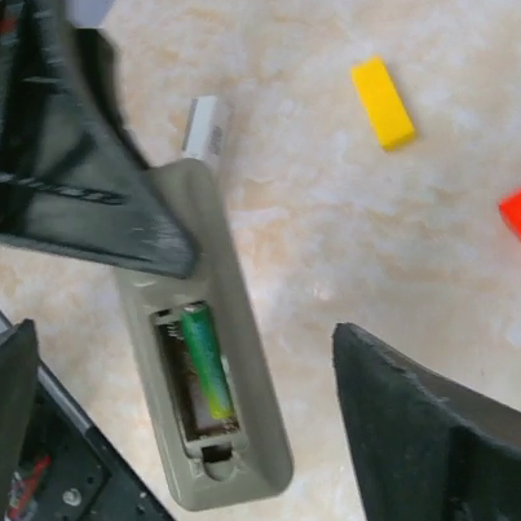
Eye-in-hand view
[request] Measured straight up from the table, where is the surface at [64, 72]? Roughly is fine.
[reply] 26 cm
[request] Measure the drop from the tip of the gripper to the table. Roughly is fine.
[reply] 26 cm
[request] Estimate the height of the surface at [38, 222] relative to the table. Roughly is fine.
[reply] 25 cm
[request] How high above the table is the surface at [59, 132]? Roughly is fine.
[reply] 25 cm
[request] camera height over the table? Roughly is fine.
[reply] 38 cm
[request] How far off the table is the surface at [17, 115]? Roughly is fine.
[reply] 27 cm
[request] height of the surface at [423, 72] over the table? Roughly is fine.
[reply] 0 cm
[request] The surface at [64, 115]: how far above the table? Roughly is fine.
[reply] 25 cm
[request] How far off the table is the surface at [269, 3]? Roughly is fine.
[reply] 0 cm
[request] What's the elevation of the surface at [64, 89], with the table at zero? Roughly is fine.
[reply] 26 cm
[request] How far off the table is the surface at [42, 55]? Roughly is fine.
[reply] 27 cm
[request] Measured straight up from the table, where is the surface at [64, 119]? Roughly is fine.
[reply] 25 cm
